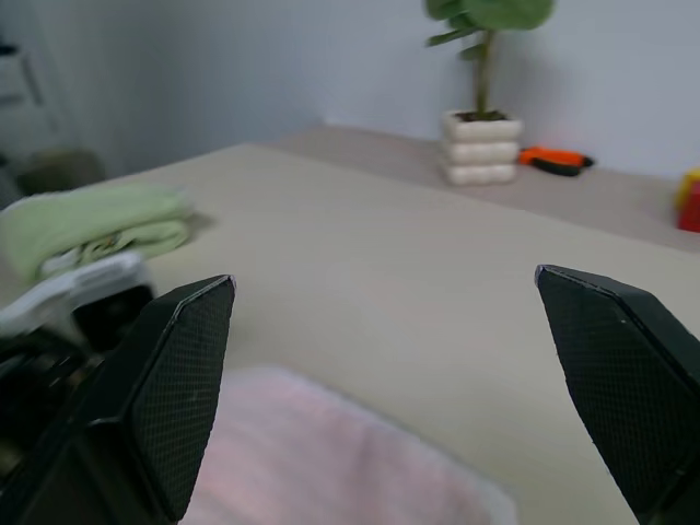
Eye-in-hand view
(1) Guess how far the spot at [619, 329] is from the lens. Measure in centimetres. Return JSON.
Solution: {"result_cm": 7.0}
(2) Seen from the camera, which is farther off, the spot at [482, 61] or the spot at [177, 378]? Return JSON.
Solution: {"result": "spot at [482, 61]"}
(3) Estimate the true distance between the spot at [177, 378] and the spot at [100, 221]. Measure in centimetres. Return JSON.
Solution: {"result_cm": 37.5}
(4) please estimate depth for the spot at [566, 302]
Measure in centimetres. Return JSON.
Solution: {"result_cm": 8.8}
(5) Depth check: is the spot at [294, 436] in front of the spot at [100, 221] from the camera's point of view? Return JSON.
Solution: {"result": true}
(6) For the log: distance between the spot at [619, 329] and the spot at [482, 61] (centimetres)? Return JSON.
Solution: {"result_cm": 51.8}
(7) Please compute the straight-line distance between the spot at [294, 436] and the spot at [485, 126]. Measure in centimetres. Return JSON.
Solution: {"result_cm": 42.8}
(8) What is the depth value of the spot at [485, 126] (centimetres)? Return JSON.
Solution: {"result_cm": 51.2}
